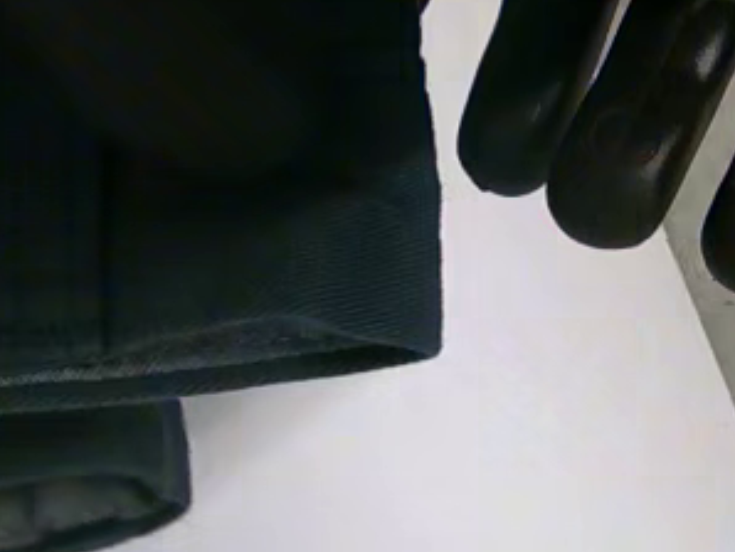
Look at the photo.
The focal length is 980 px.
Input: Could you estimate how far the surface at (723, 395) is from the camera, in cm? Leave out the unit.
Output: 56.2
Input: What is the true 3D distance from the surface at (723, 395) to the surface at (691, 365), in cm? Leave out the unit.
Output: 4.8
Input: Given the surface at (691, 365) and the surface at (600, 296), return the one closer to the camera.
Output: surface at (600, 296)
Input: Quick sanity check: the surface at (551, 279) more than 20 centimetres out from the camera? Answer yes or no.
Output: Yes.
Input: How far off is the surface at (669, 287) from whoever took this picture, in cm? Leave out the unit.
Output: 54.2
